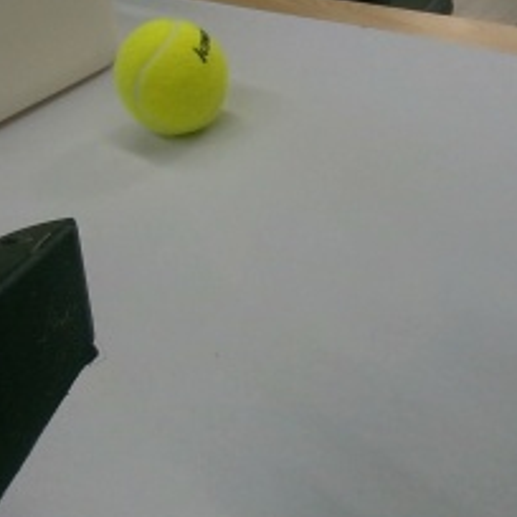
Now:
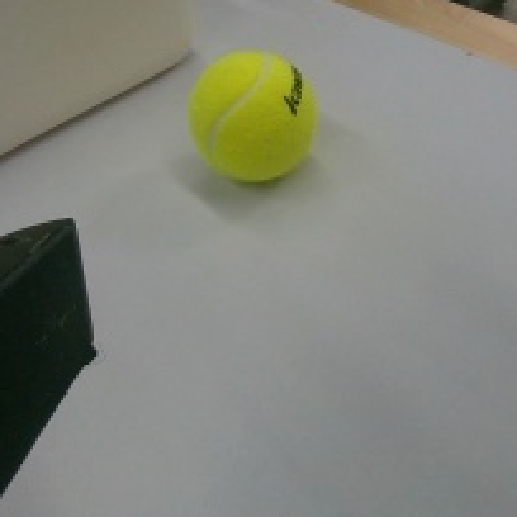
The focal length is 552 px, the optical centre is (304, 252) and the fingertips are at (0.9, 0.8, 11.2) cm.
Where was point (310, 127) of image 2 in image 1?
[222, 76]
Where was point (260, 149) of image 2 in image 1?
[178, 94]
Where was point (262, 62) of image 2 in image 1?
[172, 23]
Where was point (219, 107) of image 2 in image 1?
[139, 62]
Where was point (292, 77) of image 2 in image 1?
[200, 34]
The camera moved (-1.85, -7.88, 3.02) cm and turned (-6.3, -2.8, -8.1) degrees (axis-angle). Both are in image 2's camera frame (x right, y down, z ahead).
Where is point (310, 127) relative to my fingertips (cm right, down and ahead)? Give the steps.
In image 1: (222, 76)
Lens distortion: small
Corrected for the turn = (222, 76) rotated by (6.3, 2.8, 8.1) degrees = (277, -1)
Shift in y = -1 - 127 = -128 px
Pixels from centre = -1 - 252 = -253 px
Depth = (focal length * move down - pixels from centre * move ahead) / shift = (552 * (-7.88) - (-253) * 3.02) / (-128) = (-4349.76 - (-764.06)) / (-128) = -3585.7 / (-128) = 28.0 cm
Right of the camera = (x - centre x) * depth / focal length = (310 - 304) * 28.0 / 552 = 0.3 cm
Down from the camera = (y - centre y) * depth / focal length = (127 - 252) * 28.0 / 552 = -6.3 cm
From the fingertips = (right, down, depth) - fingertips = (0.3, -6.3, 28.0) - (0.9, 0.8, 11.2) = (-0.6, -7.1, 16.8) cm
If I closed now, would that point be between the fingertips? no
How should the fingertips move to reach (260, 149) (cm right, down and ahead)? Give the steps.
In image 1: (178, 94)
Lens distortion: small
Corrected for the turn = (178, 94) rotated by (6.3, 2.8, 8.1) degrees = (230, 13)
Shift in y = 13 - 149 = -136 px
Pixels from centre = 13 - 252 = -239 px
Depth = (focal length * move down - pixels from centre * move ahead) / shift = (552 * (-7.88) - (-239) * 3.02) / (-136) = (-4349.76 - (-721.78)) / (-136) = -3627.98 / (-136) = 26.7 cm
Right of the camera = (x - centre x) * depth / focal length = (260 - 304) * 26.7 / 552 = -2.1 cm
Down from the camera = (y - centre y) * depth / focal length = (149 - 252) * 26.7 / 552 = -5.0 cm
From the fingertips = (right, down, depth) - fingertips = (-2.1, -5.0, 26.7) - (0.9, 0.8, 11.2) = (-3.0, -5.8, 15.5) cm
If I closed now, would that point be between the fingertips? no
